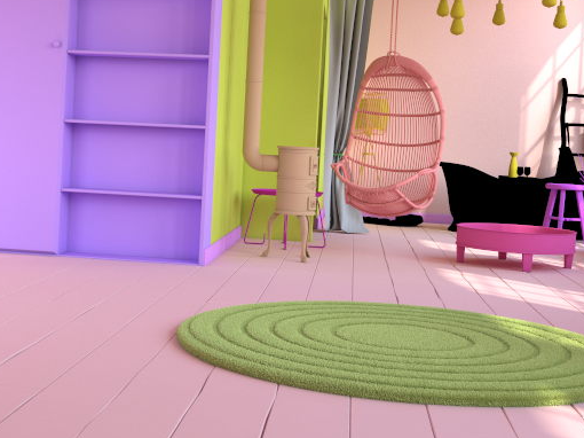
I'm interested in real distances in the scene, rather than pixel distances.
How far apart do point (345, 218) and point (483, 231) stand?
2.56 metres

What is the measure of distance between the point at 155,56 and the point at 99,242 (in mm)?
1362

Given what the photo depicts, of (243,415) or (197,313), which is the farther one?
(197,313)

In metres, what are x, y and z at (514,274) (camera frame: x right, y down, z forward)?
(1.56, 0.39, 7.37)

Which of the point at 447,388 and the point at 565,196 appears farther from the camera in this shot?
the point at 565,196

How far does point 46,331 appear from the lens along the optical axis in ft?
13.9

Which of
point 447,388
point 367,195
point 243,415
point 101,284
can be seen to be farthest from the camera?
point 367,195

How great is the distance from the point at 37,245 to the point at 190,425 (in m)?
4.07

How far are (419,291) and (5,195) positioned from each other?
284 cm

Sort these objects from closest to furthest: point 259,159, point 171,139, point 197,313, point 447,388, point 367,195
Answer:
point 447,388, point 197,313, point 171,139, point 259,159, point 367,195

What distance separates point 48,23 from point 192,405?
416 cm

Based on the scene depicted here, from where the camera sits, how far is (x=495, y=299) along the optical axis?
19.9 feet

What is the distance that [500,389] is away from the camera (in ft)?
11.7

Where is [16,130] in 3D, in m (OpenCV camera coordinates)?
(-1.88, -0.60, 6.77)

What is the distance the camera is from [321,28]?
8.79 meters

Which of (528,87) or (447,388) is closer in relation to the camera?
(447,388)

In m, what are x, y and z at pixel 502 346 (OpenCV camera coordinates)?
(0.86, 0.53, 4.34)

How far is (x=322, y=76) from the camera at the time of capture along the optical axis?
10.2 m

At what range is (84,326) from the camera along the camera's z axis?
4.44 m

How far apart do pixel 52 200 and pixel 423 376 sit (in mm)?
3821

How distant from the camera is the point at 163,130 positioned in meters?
6.97

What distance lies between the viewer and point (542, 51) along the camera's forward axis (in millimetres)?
11889

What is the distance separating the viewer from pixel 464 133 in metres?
12.0
